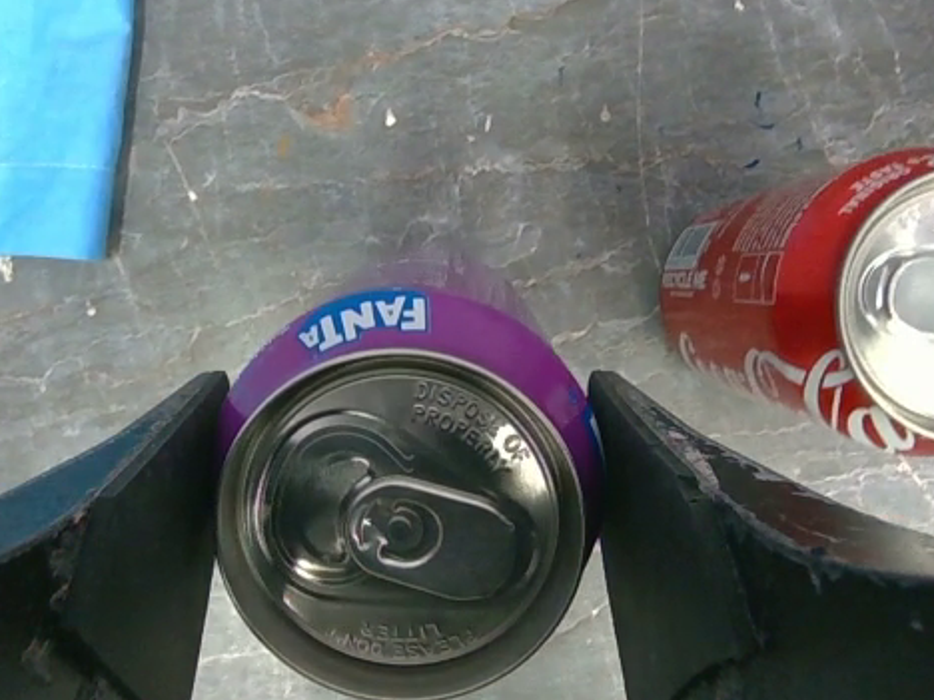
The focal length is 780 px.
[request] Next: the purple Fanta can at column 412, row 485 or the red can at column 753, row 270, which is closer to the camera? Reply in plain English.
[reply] The purple Fanta can, it seems.
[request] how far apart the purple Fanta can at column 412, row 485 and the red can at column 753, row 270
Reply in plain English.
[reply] About 10.7 cm, straight-line.
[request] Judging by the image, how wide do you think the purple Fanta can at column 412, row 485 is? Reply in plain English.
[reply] It's about 6.1 cm across.
